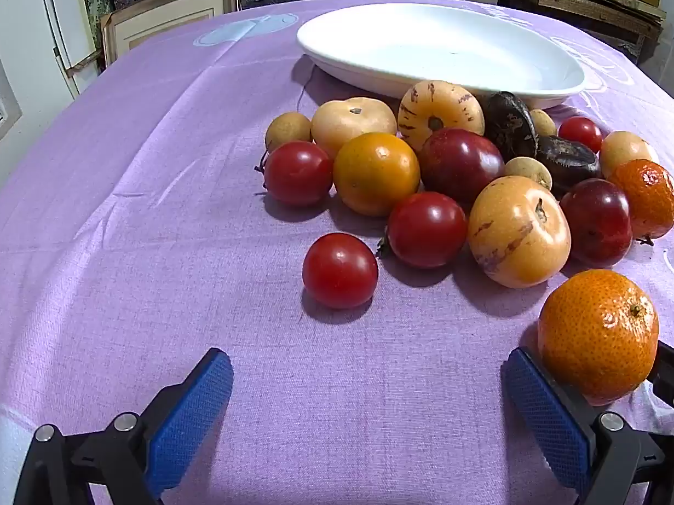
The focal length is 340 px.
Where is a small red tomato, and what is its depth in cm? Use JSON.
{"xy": [427, 225], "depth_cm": 12.1}
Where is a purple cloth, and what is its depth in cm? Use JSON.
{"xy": [369, 459], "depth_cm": 9.6}
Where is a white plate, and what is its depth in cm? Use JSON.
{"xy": [379, 49], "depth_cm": 28.0}
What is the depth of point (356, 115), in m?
0.16
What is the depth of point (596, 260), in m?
0.12
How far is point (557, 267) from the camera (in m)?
0.11
